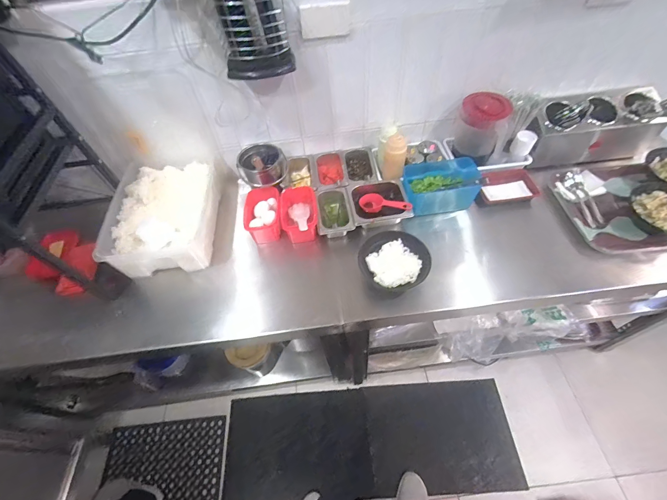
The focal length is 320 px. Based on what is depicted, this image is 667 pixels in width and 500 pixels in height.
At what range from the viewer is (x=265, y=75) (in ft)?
2.722

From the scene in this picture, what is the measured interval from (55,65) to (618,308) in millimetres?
1882

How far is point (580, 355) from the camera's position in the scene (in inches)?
57.91

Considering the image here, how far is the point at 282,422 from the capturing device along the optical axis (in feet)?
4.532

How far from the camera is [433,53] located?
2.915ft

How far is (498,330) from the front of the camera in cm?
107.1

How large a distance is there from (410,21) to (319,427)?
1.477 meters

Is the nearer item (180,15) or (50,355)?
(180,15)

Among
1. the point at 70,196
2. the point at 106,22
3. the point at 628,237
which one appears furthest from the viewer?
the point at 70,196

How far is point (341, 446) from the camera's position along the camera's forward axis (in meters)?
1.332

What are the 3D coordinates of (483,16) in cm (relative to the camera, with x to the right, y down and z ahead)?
(39.3, -61.0, 83.7)

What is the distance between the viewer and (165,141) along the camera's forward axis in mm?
1022

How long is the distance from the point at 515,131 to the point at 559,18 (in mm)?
284

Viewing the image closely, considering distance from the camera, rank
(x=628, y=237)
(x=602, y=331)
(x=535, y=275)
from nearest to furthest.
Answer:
1. (x=628, y=237)
2. (x=535, y=275)
3. (x=602, y=331)

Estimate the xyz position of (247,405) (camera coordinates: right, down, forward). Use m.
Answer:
(-0.384, 0.691, 1.423)

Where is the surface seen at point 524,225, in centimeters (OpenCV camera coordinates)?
(64.6, -8.5, 108.4)

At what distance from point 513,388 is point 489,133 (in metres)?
1.055

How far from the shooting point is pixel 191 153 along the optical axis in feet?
3.495

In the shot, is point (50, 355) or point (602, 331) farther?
point (602, 331)

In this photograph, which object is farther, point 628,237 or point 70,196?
point 70,196

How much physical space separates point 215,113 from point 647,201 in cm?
123.6

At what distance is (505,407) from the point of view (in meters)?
1.336

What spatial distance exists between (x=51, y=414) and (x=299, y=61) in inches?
60.43
